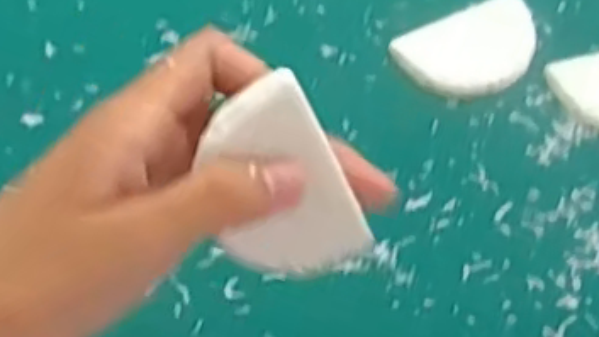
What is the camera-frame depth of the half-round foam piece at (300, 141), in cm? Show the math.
Edge pixels: (233, 95), (317, 274)
Actual size parallel to the image plane ≈ 5.8 cm
Size in the image = √((317 − 233)² + (274 − 95)²) = 198 px
Focal length ≈ 980 px
Depth = focal length × actual size ÷ size in the image = 980 × 5.8 ÷ 198 = 28.7 cm
